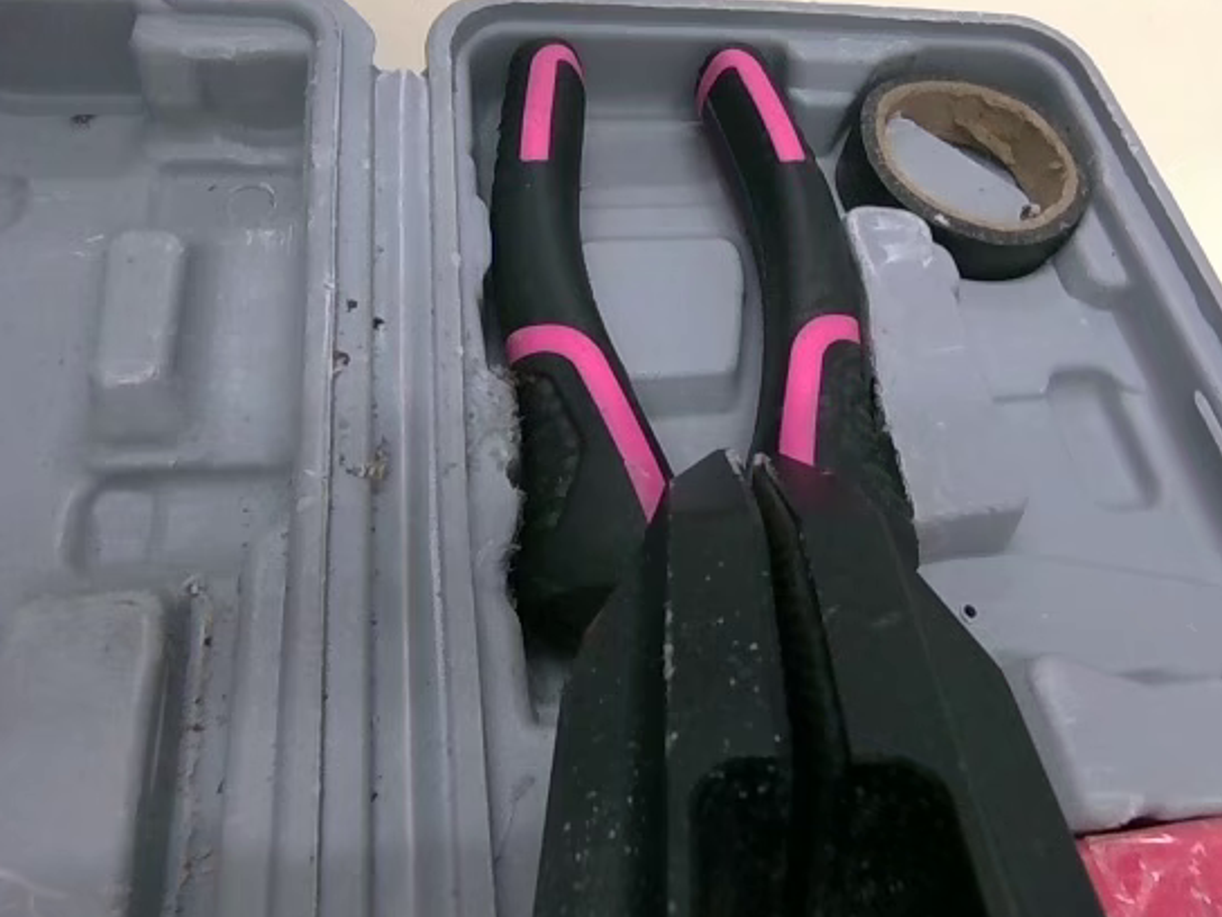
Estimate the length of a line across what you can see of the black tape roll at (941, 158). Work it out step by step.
True span ≈ 4.1 cm
Edge pixels: (861, 111), (1070, 234)
Span in pixels = √((1070 - 861)² + (234 - 111)²) = 243 px
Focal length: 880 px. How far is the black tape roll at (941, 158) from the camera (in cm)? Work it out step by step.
Depth = focal length × true span / span in pixels = 880 × 4.1 / 243 = 14.8 cm
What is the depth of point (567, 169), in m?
0.128
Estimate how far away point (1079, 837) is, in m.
0.096
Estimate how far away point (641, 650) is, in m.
0.067
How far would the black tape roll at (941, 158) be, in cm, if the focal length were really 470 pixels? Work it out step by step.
Depth = focal length × true span / span in pixels = 470 × 4.1 / 243 = 7.9 cm
